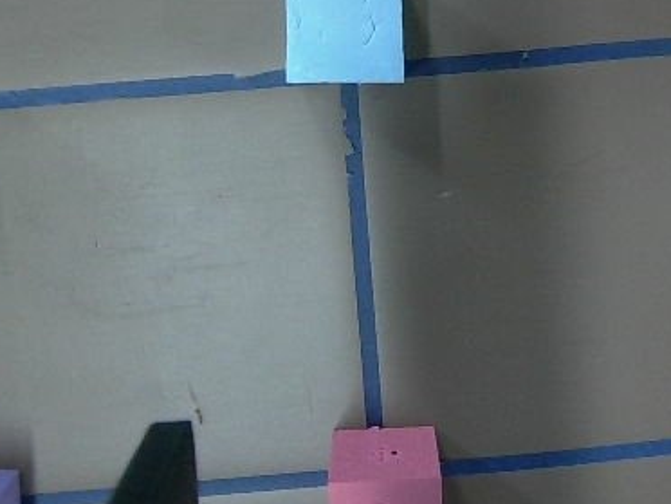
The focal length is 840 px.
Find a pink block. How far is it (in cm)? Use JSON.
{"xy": [385, 485], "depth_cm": 43.7}
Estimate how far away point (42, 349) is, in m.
0.487
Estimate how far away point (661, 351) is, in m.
0.493
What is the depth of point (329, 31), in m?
0.413
